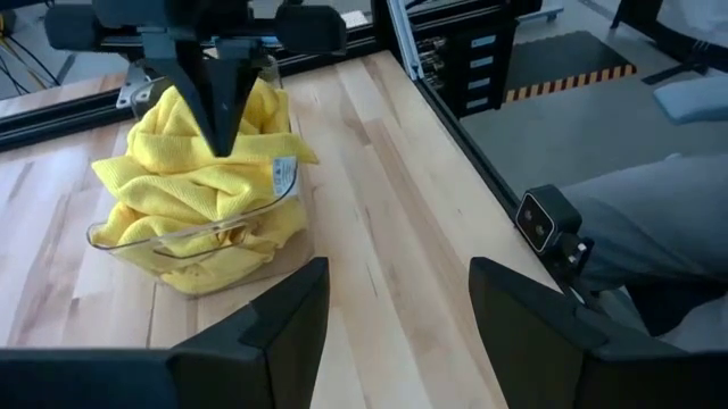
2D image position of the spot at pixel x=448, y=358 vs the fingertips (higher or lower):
Lower
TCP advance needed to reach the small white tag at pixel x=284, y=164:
0.201 meters
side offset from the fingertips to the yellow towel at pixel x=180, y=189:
Left: 0.163 meters
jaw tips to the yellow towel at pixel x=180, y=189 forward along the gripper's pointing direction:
0.188 meters
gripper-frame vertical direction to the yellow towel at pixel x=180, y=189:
Down
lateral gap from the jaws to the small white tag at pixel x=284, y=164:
Left: 0.079 meters
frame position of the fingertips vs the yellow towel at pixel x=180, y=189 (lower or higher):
Lower
